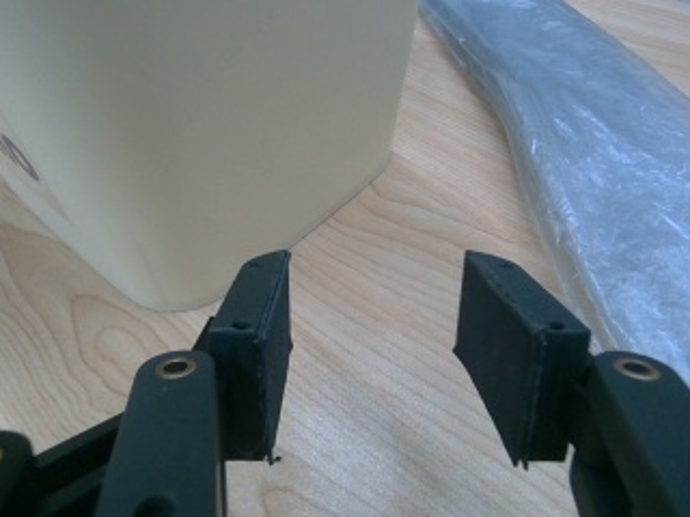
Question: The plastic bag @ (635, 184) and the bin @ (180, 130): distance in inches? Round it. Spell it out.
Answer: Seven inches

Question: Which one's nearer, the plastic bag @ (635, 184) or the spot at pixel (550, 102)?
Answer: The plastic bag @ (635, 184)

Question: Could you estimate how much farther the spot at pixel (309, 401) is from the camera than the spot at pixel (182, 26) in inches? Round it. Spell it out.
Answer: Two inches

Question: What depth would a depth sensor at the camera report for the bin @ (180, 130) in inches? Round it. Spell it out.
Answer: Five inches

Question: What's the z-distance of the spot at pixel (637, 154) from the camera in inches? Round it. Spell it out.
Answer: Eight inches

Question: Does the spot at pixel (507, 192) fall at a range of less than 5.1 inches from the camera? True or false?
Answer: False

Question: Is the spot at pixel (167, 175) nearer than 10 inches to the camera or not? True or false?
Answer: True

